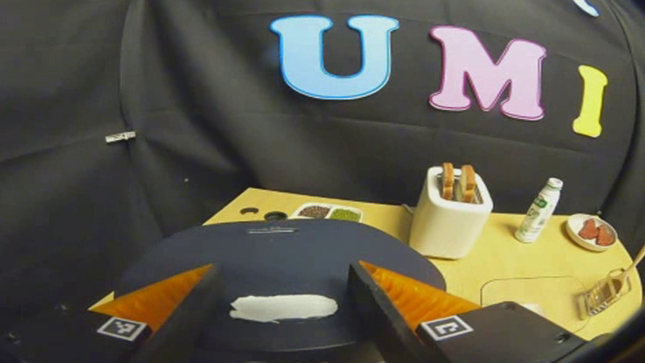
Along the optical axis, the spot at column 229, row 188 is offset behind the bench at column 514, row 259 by 39 cm.
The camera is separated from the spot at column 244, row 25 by 63 cm.
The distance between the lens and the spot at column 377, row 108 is 70 cm.
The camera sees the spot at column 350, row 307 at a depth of 14 cm.
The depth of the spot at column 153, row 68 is 71 cm.
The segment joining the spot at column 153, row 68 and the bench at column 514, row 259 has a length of 118 cm.
